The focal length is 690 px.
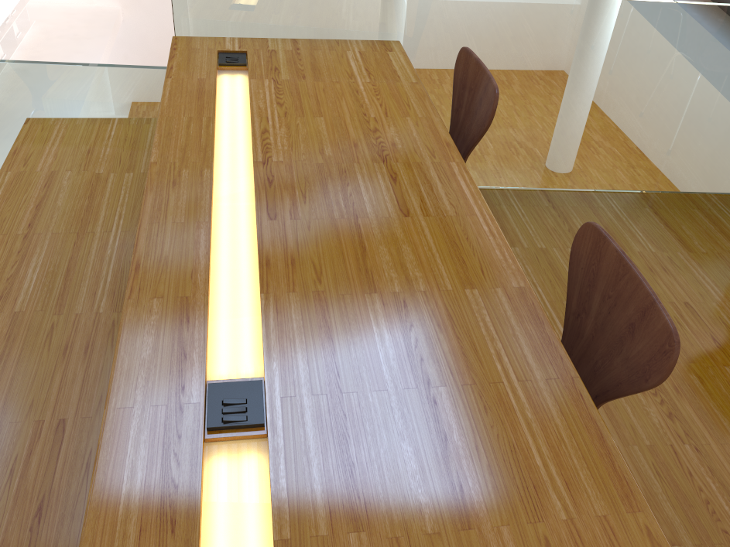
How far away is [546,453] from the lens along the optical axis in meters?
1.01

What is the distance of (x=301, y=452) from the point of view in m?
0.98

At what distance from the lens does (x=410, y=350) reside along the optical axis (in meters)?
1.17

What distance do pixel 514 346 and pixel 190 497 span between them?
23.3 inches

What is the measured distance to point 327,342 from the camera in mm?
1167

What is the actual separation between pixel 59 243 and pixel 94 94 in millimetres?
835

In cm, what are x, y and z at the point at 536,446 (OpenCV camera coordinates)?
(26, 26, 102)

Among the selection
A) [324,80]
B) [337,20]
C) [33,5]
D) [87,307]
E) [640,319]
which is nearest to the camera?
[640,319]

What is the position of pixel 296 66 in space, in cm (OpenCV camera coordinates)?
(-21, -64, 212)

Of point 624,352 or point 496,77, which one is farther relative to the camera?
point 496,77

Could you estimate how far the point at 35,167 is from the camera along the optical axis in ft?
7.02

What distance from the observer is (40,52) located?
1032cm

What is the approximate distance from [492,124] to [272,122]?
3.68 feet

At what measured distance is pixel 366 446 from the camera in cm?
100

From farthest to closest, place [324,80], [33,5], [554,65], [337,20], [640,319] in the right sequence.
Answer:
1. [33,5]
2. [554,65]
3. [337,20]
4. [324,80]
5. [640,319]

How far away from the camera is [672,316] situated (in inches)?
88.5

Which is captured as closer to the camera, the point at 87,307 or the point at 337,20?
the point at 87,307

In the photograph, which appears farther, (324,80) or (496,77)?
(496,77)

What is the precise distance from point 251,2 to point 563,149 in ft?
4.30

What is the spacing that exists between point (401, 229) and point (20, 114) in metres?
1.73

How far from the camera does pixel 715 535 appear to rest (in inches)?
63.4

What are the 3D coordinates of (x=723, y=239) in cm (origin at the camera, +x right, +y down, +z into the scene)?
(138, -13, 264)

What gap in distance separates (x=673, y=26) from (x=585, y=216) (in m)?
0.74
